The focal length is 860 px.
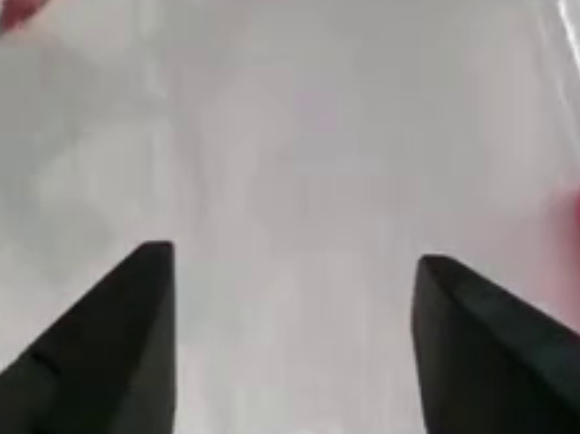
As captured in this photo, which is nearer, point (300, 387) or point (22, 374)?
point (22, 374)

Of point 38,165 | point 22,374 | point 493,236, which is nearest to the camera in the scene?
point 22,374

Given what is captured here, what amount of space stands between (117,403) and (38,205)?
0.309 metres

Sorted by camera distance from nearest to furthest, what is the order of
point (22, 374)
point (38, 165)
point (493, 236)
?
1. point (22, 374)
2. point (38, 165)
3. point (493, 236)

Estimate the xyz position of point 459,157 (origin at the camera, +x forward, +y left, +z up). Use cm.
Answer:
(50.0, -9.5, 3.5)

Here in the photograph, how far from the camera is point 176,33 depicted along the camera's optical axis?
43.8cm

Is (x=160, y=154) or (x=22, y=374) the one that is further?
(x=160, y=154)

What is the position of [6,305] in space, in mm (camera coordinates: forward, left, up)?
(332, 112, -35)

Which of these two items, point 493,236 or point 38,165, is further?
point 493,236

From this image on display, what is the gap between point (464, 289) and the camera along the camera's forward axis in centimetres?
9.3

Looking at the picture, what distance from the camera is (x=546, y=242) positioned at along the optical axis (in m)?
0.503

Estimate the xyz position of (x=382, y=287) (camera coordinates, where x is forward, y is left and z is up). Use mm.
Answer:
(433, -44, -34)

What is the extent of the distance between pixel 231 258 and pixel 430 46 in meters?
0.214

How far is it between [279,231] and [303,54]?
0.114 meters

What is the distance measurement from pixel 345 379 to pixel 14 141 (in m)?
0.182

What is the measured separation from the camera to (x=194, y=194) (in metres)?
0.402

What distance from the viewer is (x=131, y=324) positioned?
8.1 centimetres

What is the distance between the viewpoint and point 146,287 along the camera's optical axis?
91 mm

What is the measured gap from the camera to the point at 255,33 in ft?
1.521

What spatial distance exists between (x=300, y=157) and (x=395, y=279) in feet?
0.254

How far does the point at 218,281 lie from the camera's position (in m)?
0.387

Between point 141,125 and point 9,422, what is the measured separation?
0.350 metres

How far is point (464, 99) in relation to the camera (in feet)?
1.716
